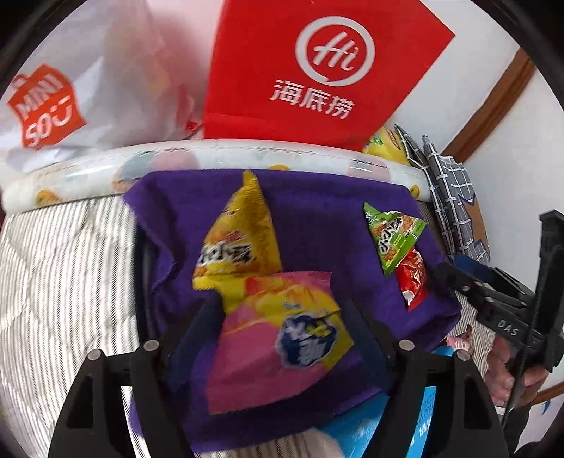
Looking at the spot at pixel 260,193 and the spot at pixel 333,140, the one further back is the spot at pixel 333,140.
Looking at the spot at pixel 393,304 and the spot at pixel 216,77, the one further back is the spot at pixel 393,304.
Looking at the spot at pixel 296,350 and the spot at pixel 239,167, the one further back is the spot at pixel 239,167.
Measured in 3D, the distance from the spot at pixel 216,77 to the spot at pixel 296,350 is 23 centimeters.
